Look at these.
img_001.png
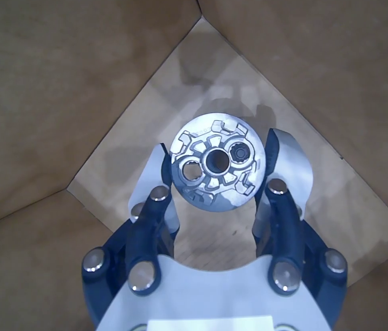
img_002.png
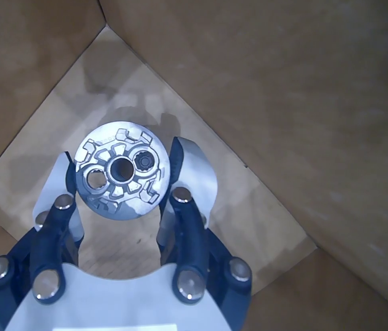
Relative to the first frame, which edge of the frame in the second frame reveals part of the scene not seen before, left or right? right
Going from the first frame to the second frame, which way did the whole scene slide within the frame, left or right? left
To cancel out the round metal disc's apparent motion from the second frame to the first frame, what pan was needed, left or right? right
